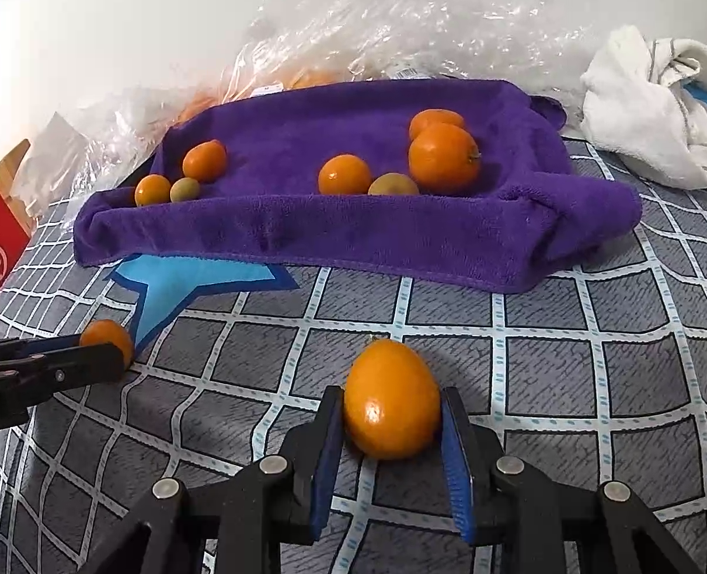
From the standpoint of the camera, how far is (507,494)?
0.213 feet

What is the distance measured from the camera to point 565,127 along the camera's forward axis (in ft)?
0.844

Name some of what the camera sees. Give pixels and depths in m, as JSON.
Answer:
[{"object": "white cloth", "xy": [653, 107], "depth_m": 0.157}]

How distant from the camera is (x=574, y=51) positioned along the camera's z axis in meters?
0.276

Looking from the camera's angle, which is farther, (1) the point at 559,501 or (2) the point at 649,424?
(2) the point at 649,424

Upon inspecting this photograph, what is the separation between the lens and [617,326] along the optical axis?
12.4 cm

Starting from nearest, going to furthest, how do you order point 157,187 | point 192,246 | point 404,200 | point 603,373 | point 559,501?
1. point 559,501
2. point 603,373
3. point 404,200
4. point 192,246
5. point 157,187

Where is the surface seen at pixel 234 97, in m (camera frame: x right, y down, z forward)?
(-0.160, -0.247, 0.404)

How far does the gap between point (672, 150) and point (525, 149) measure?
0.390 feet

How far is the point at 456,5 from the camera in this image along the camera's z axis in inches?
11.69

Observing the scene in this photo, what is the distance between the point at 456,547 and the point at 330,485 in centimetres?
4.8

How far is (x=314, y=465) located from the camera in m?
0.078

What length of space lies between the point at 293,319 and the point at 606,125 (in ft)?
0.826

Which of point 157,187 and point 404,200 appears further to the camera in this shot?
point 157,187

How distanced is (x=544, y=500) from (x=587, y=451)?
58 mm

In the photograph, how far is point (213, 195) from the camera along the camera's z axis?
264 millimetres

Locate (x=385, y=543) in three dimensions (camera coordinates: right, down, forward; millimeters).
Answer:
(8, 81, 92)

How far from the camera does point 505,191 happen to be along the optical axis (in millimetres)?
144
